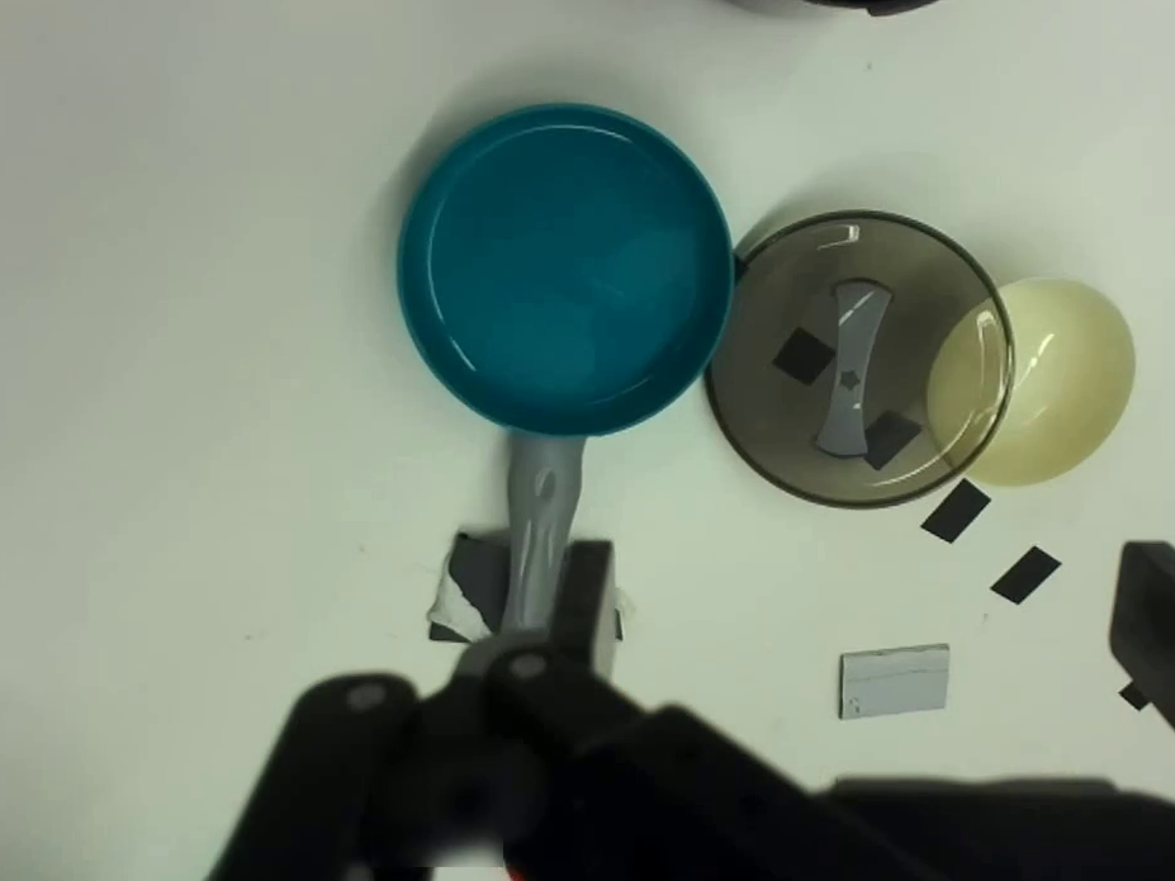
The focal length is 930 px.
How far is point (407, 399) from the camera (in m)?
0.350
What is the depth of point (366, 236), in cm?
32.6
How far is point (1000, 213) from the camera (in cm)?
35.7
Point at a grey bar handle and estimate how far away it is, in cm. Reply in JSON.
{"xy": [858, 295], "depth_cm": 35.1}
